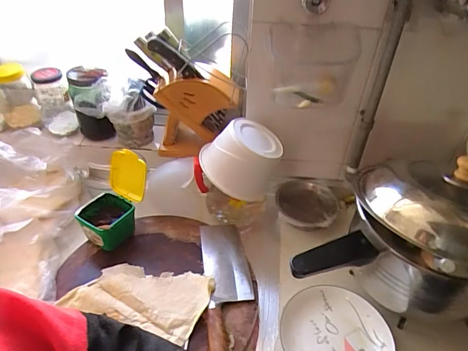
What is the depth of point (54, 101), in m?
0.882
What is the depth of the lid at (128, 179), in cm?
76.7
